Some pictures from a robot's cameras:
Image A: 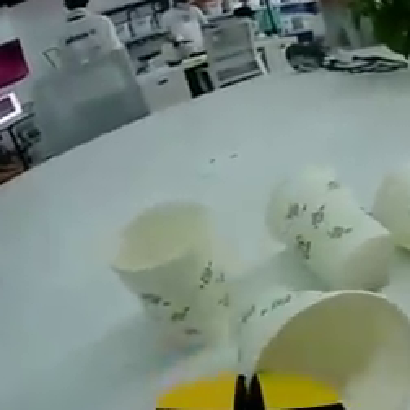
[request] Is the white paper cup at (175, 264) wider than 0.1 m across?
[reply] no
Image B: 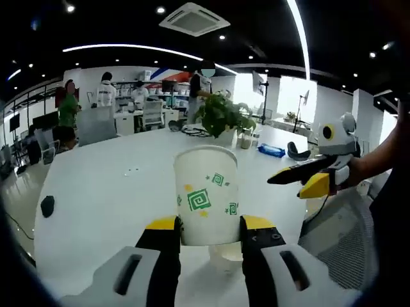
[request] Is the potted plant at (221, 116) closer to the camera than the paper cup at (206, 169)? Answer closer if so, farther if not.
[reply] farther
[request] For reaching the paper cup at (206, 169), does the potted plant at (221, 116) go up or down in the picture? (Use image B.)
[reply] down
